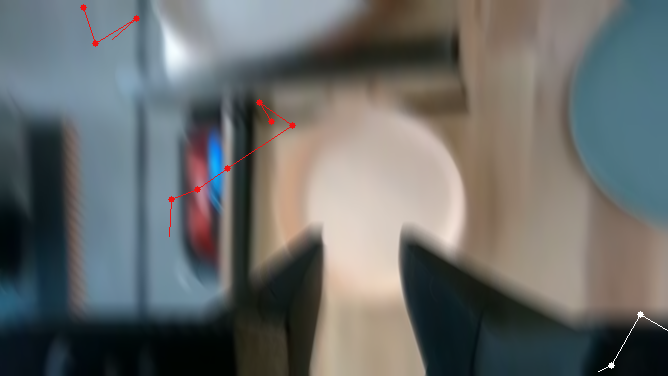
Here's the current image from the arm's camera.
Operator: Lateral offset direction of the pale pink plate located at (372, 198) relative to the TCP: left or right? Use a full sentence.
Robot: Measured against the claw, the pale pink plate located at (372, 198) lies right.
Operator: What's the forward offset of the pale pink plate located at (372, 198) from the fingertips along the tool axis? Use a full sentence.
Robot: The forward distance from the fingertips along the gripper's axis to the pale pink plate located at (372, 198) is 214 mm.
